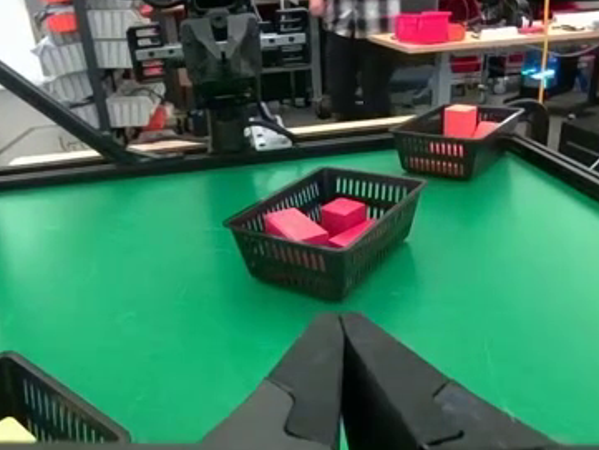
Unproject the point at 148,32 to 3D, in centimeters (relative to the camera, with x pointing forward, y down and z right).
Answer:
(55.4, -19.9, -15.7)

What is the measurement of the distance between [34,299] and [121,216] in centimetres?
17.6

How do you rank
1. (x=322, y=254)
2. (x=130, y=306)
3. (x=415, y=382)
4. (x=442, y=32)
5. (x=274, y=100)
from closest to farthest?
(x=415, y=382) → (x=322, y=254) → (x=130, y=306) → (x=442, y=32) → (x=274, y=100)

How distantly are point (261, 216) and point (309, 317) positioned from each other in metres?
0.10

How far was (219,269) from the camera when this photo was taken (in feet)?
1.53

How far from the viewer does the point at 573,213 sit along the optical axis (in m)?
0.52

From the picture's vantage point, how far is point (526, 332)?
35.8 cm

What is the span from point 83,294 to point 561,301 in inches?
14.64

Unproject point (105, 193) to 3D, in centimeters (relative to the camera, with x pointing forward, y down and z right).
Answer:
(67.0, -3.9, -24.5)

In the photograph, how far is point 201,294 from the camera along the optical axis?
0.43m

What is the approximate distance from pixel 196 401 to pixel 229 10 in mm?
405

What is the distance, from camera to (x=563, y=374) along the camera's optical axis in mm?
318

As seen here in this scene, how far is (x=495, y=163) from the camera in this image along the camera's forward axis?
2.198ft

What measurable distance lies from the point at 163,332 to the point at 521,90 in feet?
10.63

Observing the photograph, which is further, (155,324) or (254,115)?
(254,115)

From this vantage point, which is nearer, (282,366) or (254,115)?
(282,366)

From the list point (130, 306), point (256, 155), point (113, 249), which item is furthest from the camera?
point (256, 155)

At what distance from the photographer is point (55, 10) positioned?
2.56 meters

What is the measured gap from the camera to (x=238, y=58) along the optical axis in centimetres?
53.1

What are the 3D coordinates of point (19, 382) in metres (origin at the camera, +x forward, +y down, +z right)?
(0.275, 0.083, -0.148)

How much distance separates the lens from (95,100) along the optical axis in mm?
2674

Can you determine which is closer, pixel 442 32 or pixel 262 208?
pixel 262 208

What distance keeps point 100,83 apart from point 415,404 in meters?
2.86
